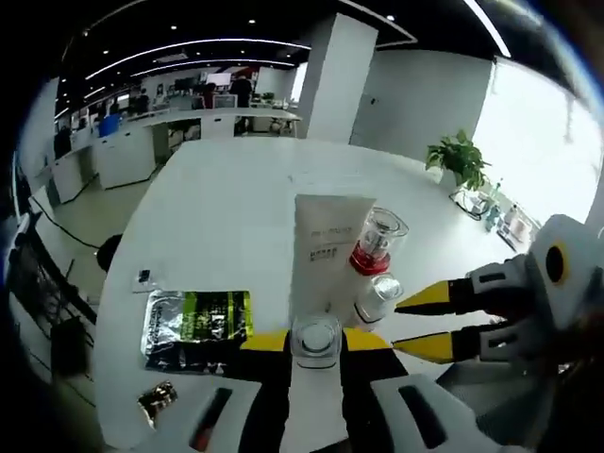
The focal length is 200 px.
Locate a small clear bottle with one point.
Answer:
[316, 337]

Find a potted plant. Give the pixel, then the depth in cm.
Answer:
[460, 159], 74.5 cm

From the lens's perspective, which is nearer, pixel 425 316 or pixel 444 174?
pixel 425 316

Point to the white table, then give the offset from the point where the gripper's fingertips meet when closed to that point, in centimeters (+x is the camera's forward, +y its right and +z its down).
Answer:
(217, 217), offset (25.6, -19.2, -9.3)

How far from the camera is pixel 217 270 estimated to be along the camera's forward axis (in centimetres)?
28.3

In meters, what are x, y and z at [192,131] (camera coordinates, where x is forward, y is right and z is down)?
(2.597, -2.036, -1.818)

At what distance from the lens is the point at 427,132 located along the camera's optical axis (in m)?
2.01

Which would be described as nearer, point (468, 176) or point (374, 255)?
point (374, 255)

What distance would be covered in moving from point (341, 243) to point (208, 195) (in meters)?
0.41

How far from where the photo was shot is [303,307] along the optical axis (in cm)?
18.7

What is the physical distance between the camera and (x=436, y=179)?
3.445ft

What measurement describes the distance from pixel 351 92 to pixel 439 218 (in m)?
2.49

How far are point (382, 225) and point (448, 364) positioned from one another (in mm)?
259

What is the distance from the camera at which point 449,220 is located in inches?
23.84

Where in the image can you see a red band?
[370, 261]

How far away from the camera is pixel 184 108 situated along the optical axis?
2.65 metres

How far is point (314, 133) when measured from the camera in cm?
246.4

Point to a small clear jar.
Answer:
[377, 295]

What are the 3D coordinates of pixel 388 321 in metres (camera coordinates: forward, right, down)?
(0.266, 0.116, 0.125)

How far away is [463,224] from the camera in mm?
617

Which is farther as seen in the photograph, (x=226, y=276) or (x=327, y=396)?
(x=226, y=276)

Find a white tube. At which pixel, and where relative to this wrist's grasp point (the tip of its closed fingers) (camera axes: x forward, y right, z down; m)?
(327, 250), offset (0.024, 0.015, -0.041)

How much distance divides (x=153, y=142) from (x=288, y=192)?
102.80 inches
